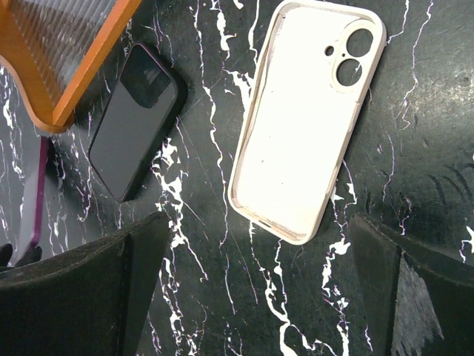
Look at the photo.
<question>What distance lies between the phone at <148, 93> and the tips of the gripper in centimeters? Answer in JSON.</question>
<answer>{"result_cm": 18.9}</answer>
